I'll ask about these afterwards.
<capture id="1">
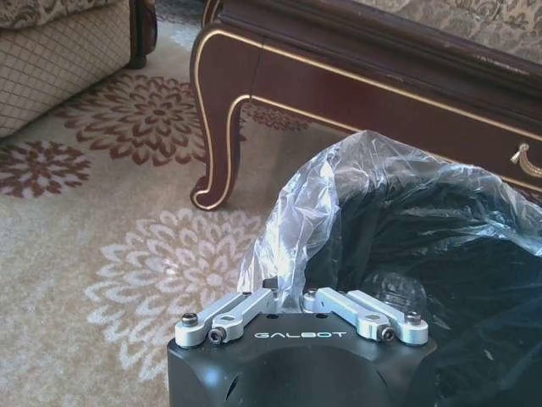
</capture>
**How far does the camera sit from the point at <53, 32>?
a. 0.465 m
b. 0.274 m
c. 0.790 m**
c

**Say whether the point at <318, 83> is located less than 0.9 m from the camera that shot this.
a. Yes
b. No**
a

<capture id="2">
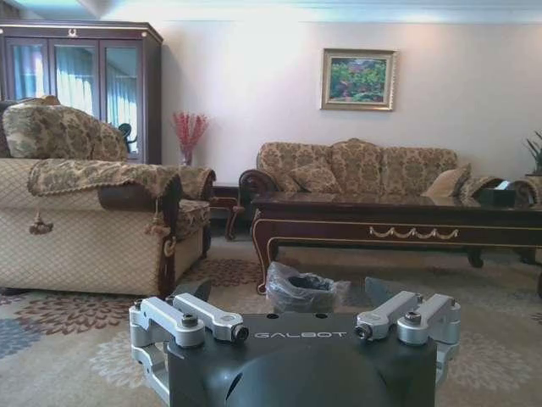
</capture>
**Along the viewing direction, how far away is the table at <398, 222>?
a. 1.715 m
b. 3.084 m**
a

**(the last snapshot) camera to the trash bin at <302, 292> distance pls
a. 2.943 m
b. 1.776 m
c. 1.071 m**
c

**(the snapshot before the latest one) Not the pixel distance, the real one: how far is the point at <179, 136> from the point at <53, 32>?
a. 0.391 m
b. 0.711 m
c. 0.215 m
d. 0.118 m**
a

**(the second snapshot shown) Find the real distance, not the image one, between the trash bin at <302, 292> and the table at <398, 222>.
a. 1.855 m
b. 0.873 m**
b

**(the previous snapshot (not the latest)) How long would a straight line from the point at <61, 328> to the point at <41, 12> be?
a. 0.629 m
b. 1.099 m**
a

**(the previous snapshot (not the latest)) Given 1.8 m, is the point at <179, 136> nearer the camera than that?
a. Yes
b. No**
a

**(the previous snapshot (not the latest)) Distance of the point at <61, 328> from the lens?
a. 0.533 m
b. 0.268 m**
a

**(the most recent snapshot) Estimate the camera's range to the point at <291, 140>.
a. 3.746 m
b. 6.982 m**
a

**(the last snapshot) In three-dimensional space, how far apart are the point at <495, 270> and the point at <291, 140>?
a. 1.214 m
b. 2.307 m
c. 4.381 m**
b

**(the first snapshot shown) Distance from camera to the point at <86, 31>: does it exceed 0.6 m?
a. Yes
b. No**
a

